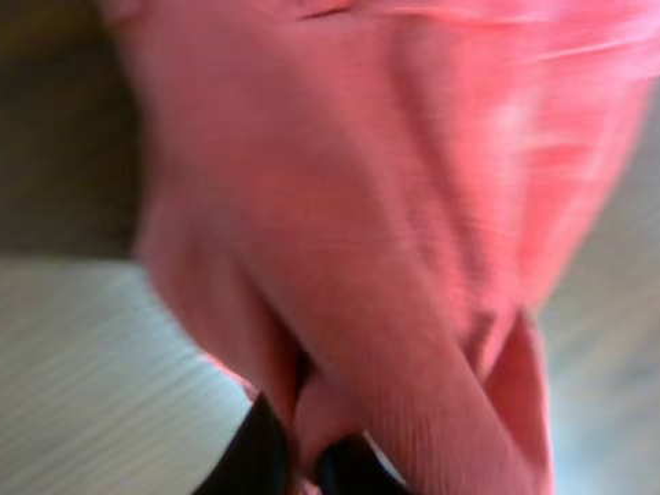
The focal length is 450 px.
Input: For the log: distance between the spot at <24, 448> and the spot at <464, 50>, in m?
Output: 0.163
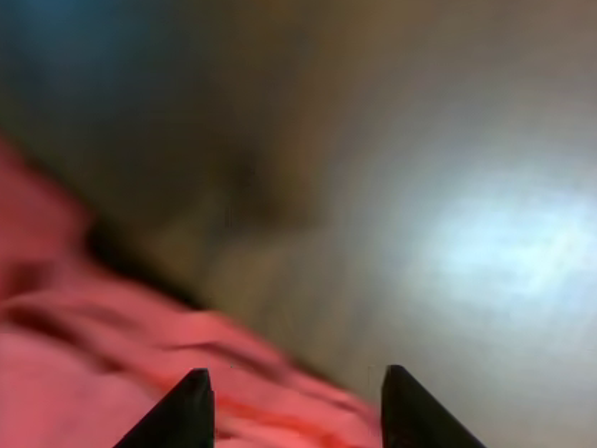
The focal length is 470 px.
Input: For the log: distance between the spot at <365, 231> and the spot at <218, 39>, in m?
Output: 0.063
